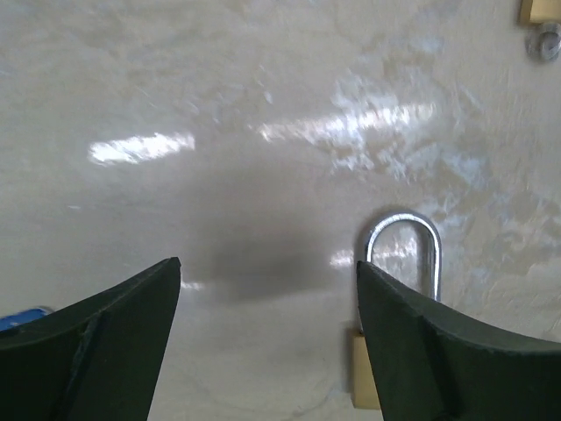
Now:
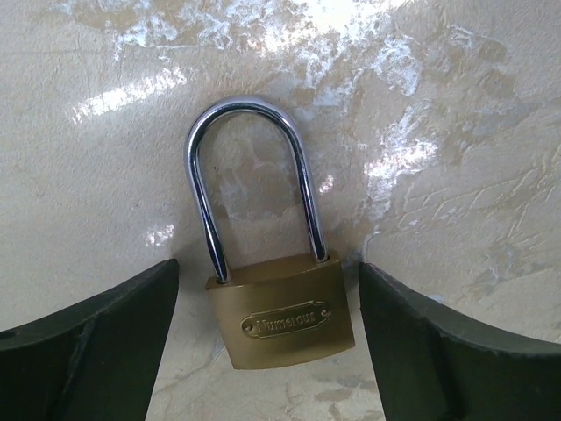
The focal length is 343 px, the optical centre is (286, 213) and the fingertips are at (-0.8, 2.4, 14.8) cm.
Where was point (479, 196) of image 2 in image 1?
[535, 298]
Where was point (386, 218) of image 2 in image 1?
[475, 304]
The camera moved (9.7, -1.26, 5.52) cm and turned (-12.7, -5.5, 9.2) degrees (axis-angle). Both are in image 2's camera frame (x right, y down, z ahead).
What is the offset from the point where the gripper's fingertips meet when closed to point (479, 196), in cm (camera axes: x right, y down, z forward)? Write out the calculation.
Same point in image 1: (535, 298)
Lens distortion: small
With the camera's turn undone = (535, 298) rotated by (12.7, 5.5, -9.2) degrees = (589, 178)
Parallax in x = 589 - 479 = 110 px
Pixels from centre = 589 - 286 = 303 px
Depth = (focal length * move right - pixels from centre * move ahead) / parallax = (343 * 9.7 - 303 * 5.52) / 110 = (3327.1 - 1672.56) / 110 = 1654.54 / 110 = 15.0 cm
Right of the camera = (x - centre x) * depth / focal length = (479 - 286) * 15.0 / 343 = 8.4 cm
Down from the camera = (y - centre y) * depth / focal length = (196 - 213) * 15.0 / 343 = -0.7 cm
From the fingertips = (right, down, depth) - fingertips = (8.4, -0.7, 15.0) - (-0.8, 2.4, 14.8) = (9.2, -3.1, 0.2) cm
Would the fingertips close on that exact spot? no
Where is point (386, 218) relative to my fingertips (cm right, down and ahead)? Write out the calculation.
Same point in image 1: (475, 304)
Lens distortion: small
With the camera's turn undone = (475, 304) rotated by (12.7, 5.5, -9.2) degrees = (522, 194)
Parallax in x = 522 - 386 = 136 px
Pixels from centre = 522 - 286 = 236 px
Depth = (focal length * move right - pixels from centre * move ahead) / parallax = (343 * 9.7 - 236 * 5.52) / 136 = (3327.1 - 1302.72) / 136 = 2024.38 / 136 = 14.9 cm
Right of the camera = (x - centre x) * depth / focal length = (386 - 286) * 14.9 / 343 = 4.3 cm
Down from the camera = (y - centre y) * depth / focal length = (218 - 213) * 14.9 / 343 = 0.2 cm
From the fingertips = (right, down, depth) - fingertips = (4.3, 0.2, 14.9) - (-0.8, 2.4, 14.8) = (5.1, -2.2, 0.1) cm
Would the fingertips close on that exact spot? no
